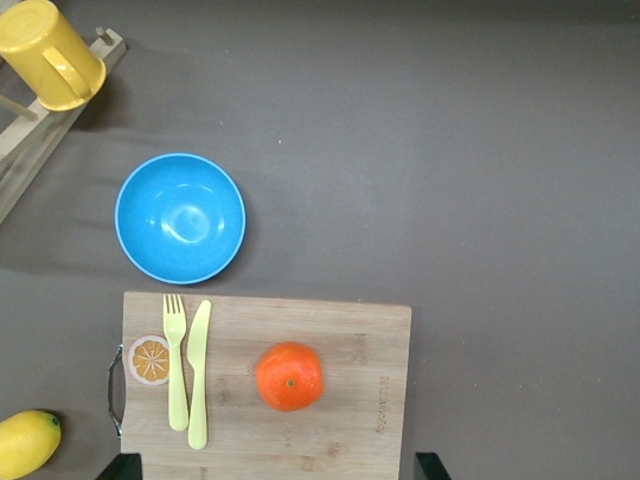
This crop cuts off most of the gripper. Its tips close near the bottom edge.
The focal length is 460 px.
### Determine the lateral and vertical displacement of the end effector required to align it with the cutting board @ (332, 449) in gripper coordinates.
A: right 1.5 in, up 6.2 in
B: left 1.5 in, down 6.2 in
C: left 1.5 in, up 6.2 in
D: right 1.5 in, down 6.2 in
D: right 1.5 in, down 6.2 in

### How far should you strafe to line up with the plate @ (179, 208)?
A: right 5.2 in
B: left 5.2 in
B: left 5.2 in

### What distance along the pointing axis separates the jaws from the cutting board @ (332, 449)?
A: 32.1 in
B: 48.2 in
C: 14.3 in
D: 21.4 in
C: 14.3 in

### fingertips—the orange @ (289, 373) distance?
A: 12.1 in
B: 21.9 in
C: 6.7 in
A: 12.1 in

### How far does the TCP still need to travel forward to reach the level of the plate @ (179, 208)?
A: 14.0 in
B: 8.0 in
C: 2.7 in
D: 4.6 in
A: 14.0 in

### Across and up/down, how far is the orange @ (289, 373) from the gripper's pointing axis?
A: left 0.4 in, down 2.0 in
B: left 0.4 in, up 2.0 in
A: left 0.4 in, down 2.0 in

